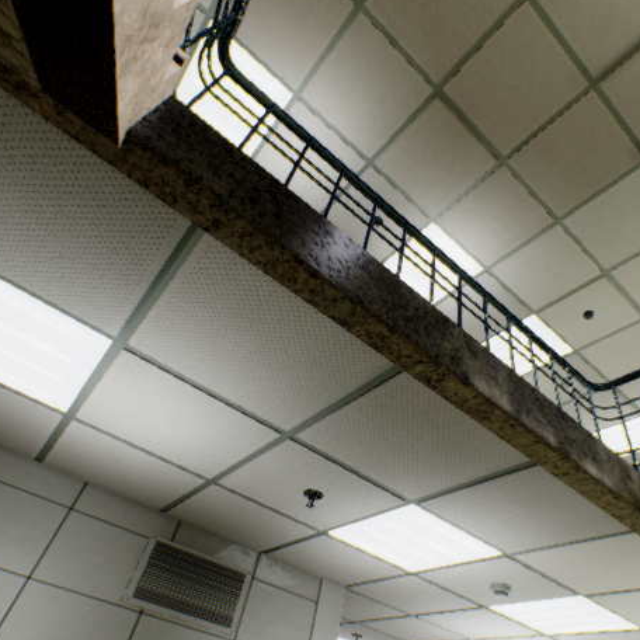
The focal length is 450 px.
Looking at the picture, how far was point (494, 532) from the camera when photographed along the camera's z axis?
294 cm

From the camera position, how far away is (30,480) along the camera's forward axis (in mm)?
3506

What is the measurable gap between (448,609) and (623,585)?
1841mm

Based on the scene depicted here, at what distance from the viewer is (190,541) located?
3899mm

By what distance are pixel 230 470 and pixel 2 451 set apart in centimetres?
178

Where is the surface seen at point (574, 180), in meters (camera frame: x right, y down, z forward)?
(2.72, -1.48, 4.61)

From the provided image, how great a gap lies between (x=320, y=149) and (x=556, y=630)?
16.6 ft

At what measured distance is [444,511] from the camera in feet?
9.39

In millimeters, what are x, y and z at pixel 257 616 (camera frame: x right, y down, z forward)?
(-533, 2602, 3881)

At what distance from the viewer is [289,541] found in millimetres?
3795

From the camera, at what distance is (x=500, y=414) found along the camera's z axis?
1915 millimetres

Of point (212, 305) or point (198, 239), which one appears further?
point (212, 305)

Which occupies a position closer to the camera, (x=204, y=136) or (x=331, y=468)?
(x=204, y=136)

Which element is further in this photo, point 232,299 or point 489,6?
point 489,6

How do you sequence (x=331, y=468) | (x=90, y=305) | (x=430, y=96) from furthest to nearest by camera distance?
(x=430, y=96) → (x=331, y=468) → (x=90, y=305)

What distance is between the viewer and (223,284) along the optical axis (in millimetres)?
1851

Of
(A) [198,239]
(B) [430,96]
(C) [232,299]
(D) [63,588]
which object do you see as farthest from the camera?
(B) [430,96]

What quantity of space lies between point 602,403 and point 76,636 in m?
7.27

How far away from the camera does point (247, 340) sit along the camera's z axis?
206 centimetres

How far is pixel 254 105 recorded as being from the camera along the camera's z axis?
16.1 ft

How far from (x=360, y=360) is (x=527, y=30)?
3670 mm

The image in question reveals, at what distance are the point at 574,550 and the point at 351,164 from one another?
4223 mm

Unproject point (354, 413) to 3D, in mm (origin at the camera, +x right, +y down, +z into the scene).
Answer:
(185, 485, 2288)
